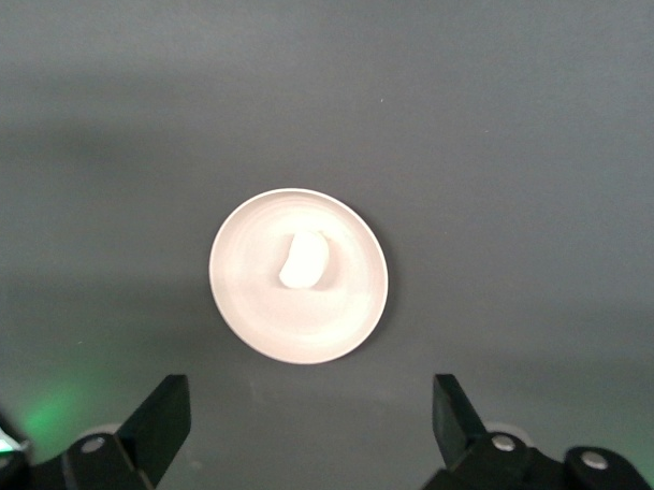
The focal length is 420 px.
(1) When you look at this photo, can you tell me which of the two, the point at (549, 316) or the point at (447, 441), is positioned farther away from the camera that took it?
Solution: The point at (549, 316).
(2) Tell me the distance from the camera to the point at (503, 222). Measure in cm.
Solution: 42.5 cm.
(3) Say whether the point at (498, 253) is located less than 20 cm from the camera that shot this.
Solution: No.
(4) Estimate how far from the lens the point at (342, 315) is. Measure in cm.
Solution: 46.7 cm.
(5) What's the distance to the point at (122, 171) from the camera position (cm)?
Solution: 48.0 cm.
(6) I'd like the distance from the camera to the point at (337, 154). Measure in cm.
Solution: 43.7 cm.
